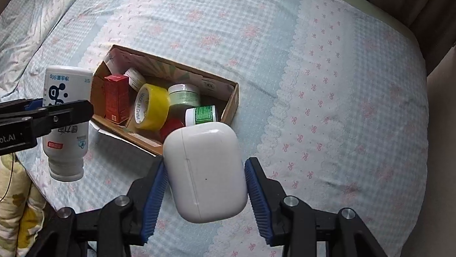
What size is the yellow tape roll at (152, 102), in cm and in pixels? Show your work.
Physical span ≈ 8.8 cm
Edges: (147, 129), (156, 86)
Apparent span = √((156 − 147)² + (129 − 86)²) = 44 px
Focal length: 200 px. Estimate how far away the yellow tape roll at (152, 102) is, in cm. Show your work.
Depth = focal length × physical span ÷ apparent span = 200 × 8.8 ÷ 44 = 40.0 cm
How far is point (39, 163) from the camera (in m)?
0.471
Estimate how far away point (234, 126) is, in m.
0.421
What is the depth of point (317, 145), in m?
0.370
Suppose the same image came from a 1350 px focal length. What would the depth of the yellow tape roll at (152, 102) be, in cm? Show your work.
Depth = focal length × physical span ÷ apparent span = 1350 × 8.8 ÷ 44 = 270.0 cm
